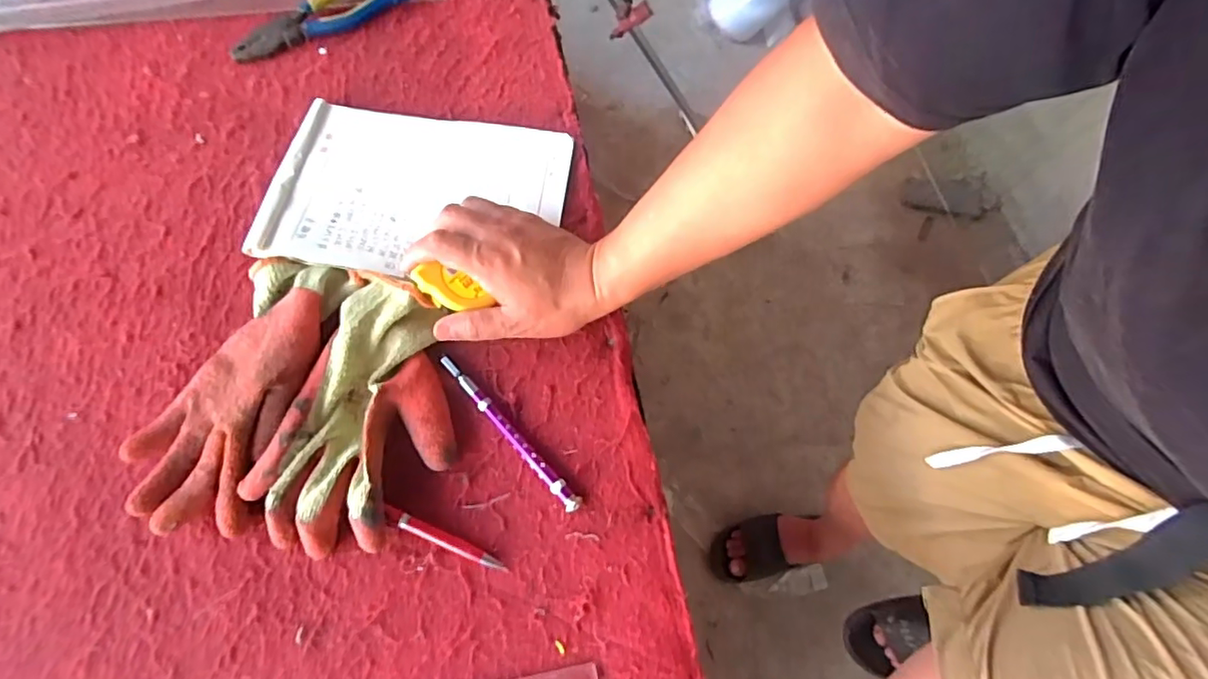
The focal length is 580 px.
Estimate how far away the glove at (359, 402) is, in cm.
45.6
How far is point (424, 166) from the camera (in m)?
0.523
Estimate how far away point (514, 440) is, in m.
0.459
